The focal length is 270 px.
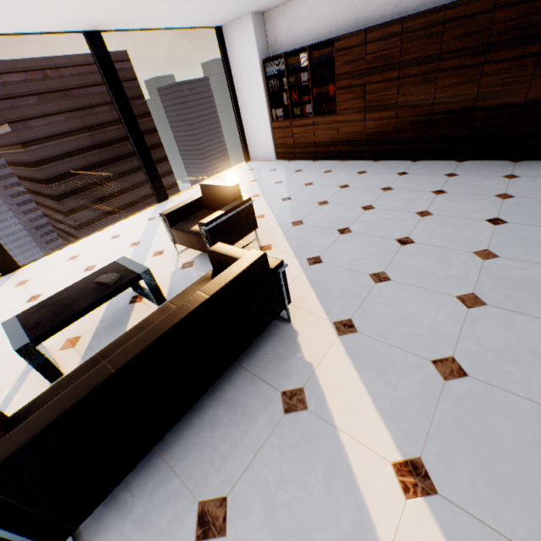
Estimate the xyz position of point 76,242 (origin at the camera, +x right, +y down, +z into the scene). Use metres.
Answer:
(-3.65, -0.53, 5.09)

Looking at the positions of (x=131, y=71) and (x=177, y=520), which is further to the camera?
(x=131, y=71)

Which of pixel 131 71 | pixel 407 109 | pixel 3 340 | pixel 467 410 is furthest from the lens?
pixel 131 71

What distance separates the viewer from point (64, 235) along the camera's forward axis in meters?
64.9

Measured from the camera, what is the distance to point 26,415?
62.7 inches

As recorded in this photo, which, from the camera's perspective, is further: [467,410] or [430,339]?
[430,339]

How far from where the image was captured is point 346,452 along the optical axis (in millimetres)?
1528

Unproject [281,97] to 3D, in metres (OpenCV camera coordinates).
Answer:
(0.28, -4.28, 6.70)

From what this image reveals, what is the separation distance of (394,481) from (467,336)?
3.83 ft

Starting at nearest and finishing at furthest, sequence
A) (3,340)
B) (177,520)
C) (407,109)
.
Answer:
(177,520), (3,340), (407,109)

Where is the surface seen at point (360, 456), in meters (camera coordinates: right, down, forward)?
(0.50, 1.03, 1.50)

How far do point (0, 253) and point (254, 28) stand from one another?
6534 mm

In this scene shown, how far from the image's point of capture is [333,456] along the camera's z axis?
1.53 m

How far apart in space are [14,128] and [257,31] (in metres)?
57.7

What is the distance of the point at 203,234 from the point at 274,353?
1.67 meters

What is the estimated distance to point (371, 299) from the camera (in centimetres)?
246

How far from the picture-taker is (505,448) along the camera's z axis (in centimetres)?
141

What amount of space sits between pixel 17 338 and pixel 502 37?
22.1 feet

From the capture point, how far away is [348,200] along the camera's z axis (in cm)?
433

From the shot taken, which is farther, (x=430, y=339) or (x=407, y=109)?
(x=407, y=109)

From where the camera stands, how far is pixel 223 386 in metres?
2.02

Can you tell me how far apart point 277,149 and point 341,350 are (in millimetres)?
6328

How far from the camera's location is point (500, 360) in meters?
1.79
